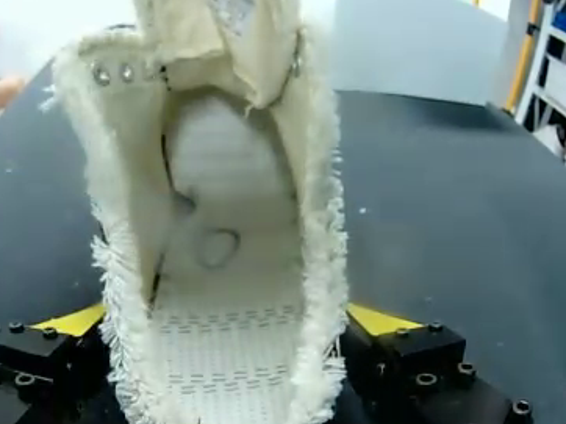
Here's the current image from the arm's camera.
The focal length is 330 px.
<question>is the camera less than 300 mm away from the shoe @ (214, 276)
Answer yes or no.</question>
<answer>yes</answer>
<question>how about the surface at (77, 252), is it farther than 72 mm from the camera
Answer yes or no.</question>
<answer>yes</answer>
<question>How far is the shoe @ (214, 276) from the surface at (413, 371)?</question>
<answer>88 mm</answer>
<question>Find the depth of the surface at (71, 337).</question>
<answer>70 mm</answer>
<question>Quick one: the surface at (100, 340) or the surface at (477, 130), which is farther out from the camera?</question>
<answer>the surface at (477, 130)</answer>
<question>What is the depth value of the surface at (78, 222)?</question>
<answer>155 mm</answer>
<question>hey which is further back, the surface at (52, 240) or the surface at (413, 371)</question>
<answer>the surface at (52, 240)</answer>
